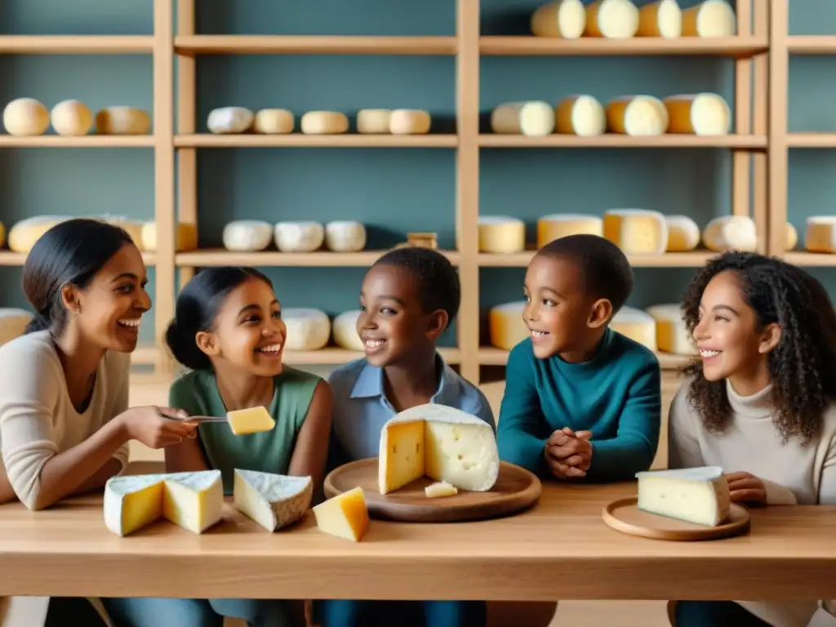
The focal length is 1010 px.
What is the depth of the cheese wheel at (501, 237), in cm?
359.6
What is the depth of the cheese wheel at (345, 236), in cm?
362.7
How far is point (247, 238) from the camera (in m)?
3.598
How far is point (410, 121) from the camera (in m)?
3.566
